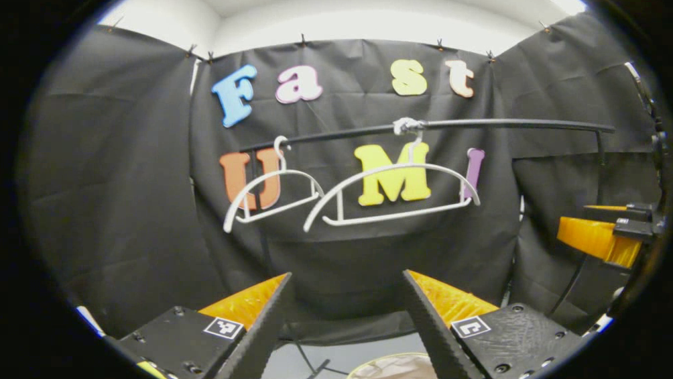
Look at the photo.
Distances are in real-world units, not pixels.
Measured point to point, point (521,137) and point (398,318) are 131.8 cm apart.
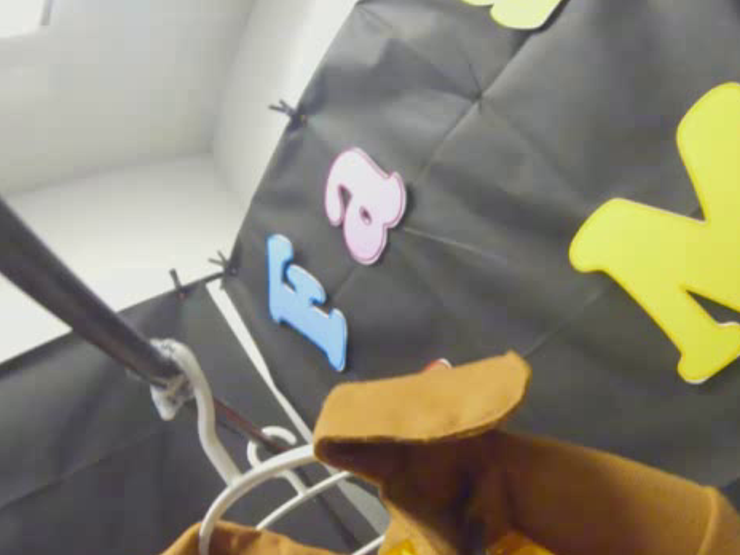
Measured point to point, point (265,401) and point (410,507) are 127.0 cm apart.
